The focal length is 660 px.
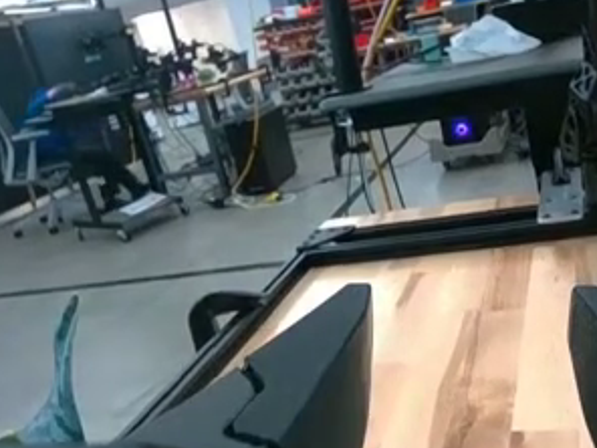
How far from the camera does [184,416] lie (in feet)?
0.218

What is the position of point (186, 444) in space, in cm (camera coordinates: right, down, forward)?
(-0.9, 1.9, 6.0)

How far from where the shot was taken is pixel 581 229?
640 mm

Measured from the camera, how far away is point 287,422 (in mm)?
63

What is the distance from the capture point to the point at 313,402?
0.225 feet

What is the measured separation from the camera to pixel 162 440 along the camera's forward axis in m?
0.060

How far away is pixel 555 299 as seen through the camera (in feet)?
1.758

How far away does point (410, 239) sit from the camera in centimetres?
73.0

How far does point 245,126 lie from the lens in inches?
161.23

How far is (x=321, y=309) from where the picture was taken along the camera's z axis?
9.4 centimetres
